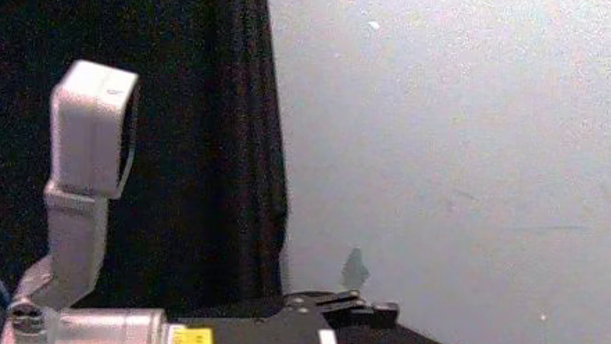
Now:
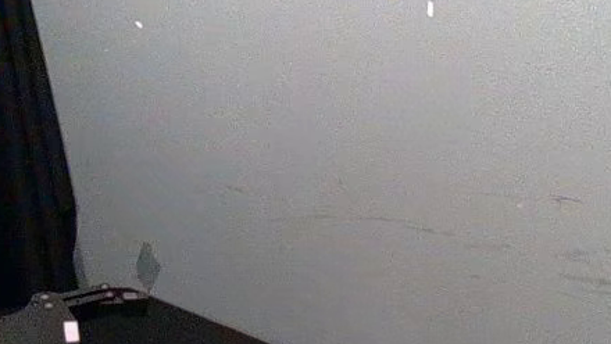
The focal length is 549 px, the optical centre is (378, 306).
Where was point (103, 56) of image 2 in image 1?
[332, 59]
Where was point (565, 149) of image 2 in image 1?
out of view
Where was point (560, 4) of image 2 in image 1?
out of view
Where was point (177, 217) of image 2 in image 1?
[392, 222]
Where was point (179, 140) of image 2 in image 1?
[405, 142]
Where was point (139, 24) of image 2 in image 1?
[375, 24]
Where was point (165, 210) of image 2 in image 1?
[381, 215]
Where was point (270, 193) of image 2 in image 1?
[508, 200]
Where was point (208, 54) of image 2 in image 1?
[451, 49]
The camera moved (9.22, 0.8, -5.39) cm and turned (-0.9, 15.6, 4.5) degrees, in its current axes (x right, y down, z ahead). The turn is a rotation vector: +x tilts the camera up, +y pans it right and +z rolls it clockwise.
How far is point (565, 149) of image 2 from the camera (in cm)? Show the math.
Match in image 1: out of view, so can't triangulate
Depth by eye ≈ 41.2 cm
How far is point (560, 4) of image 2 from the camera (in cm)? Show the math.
Match in image 1: out of view, so can't triangulate
Depth by eye ≈ 38.7 cm
